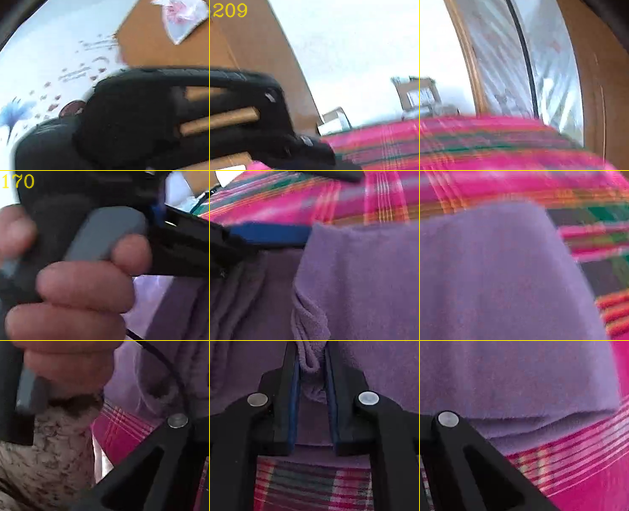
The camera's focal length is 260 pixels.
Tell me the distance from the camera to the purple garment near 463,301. It's about 0.108 metres away.
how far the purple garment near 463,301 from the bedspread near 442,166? ~0.239 metres
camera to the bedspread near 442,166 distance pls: 0.285 metres.
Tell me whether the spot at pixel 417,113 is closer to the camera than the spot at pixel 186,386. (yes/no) no
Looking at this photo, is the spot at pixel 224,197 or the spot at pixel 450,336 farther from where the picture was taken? I'd go with the spot at pixel 224,197.
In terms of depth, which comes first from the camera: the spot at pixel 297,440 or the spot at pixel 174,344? The spot at pixel 297,440 sits closer.
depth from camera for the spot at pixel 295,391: Estimated at 0.082 metres.
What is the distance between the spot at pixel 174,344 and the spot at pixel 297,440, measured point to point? It's about 0.105 metres.
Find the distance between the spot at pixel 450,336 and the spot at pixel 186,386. That's roughly 0.151 metres.
